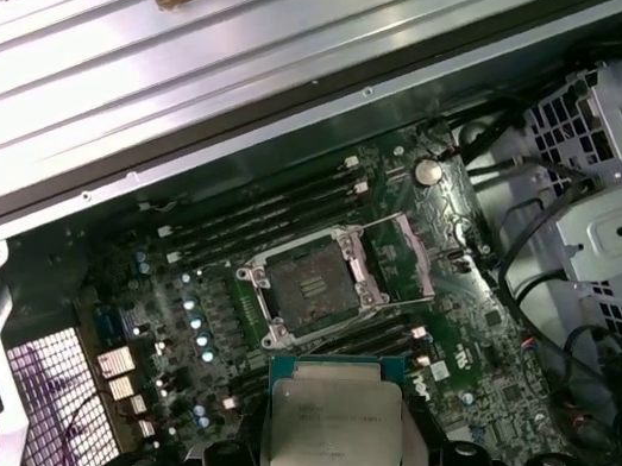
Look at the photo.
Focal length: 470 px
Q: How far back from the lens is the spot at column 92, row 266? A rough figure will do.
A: Roughly 0.36 m from the viewpoint.
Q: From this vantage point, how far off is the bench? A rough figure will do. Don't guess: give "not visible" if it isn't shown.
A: not visible
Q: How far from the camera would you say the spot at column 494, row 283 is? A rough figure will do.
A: I'd estimate 0.36 m.
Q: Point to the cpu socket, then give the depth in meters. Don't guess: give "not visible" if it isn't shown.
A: column 311, row 283, 0.36 m
